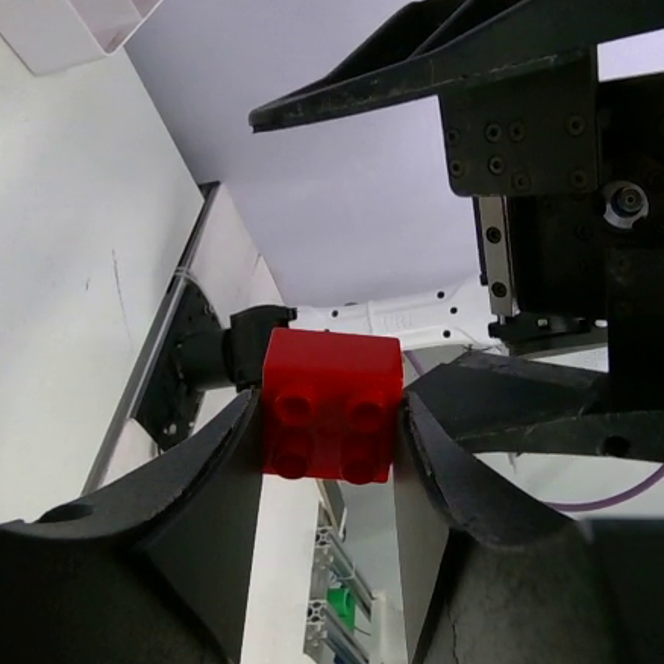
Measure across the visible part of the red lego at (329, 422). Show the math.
Actual size ≈ 3.5 cm
Edge pixels: (325, 478), (337, 334)
Size in pixels = √((337 − 325)² + (478 − 334)²) = 144 px
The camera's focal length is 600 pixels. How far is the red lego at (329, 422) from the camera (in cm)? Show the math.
Distance = focal length × actual size ÷ size in pixels = 600 × 3.5 ÷ 144 = 14.6 cm
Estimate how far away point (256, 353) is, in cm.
57.2
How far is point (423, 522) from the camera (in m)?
0.088
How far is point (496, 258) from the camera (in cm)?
20.8
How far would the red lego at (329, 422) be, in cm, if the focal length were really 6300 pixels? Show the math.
Distance = focal length × actual size ÷ size in pixels = 6300 × 3.5 ÷ 144 = 153.1 cm
